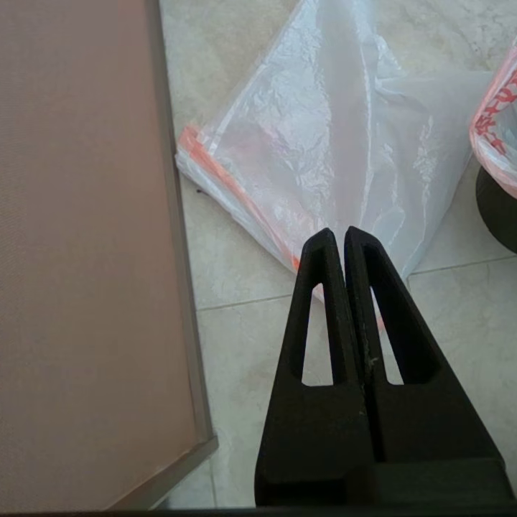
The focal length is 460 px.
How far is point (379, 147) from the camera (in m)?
0.658
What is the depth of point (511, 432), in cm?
61.4
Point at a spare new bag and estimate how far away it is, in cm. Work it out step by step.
Position in the image: (331, 144)
Edges: (247, 85), (450, 205)
Span in pixels = √((450 − 247)² + (205 − 85)²) = 236 px
Real span ≈ 33.8 cm
Distance from the camera = focal length × real span / span in pixels = 460 × 33.8 / 236 = 65.9 cm
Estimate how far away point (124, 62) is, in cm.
57.9
